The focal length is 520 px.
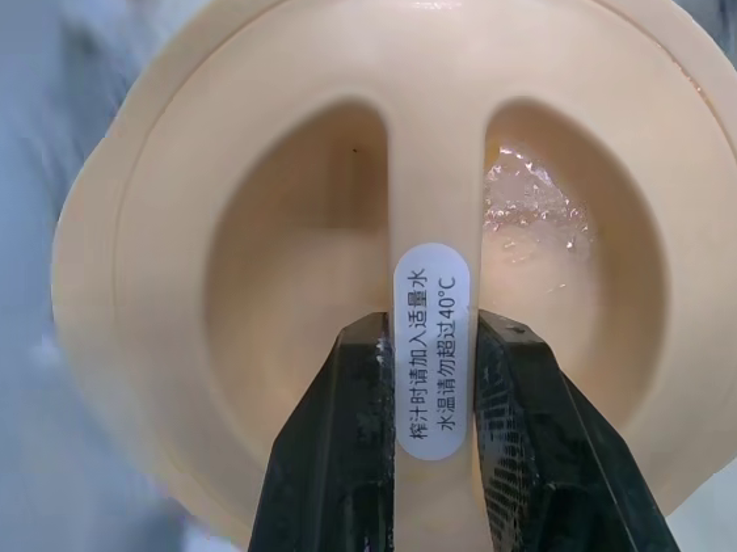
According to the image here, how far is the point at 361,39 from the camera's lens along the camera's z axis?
87mm

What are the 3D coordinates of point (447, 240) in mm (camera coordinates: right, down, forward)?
(13, -6, 87)

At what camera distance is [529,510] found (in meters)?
0.06

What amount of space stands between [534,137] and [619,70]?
18 mm

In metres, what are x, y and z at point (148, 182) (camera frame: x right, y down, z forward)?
(-0.038, -0.016, 0.090)

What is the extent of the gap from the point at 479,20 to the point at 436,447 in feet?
0.24

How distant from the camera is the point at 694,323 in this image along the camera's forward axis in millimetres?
94

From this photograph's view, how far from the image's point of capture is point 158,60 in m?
0.08

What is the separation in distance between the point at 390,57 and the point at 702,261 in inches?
2.66

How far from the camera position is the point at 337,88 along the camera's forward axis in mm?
87

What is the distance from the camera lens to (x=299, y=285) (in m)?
0.11

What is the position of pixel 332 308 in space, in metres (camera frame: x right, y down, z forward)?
(-0.008, 0.007, 0.108)

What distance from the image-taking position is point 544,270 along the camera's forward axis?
0.11m

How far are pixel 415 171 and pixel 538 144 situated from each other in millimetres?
28

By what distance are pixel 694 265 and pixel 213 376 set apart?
91 millimetres

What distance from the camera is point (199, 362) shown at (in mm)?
94

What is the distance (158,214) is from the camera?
90 millimetres

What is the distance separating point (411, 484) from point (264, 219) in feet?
0.18
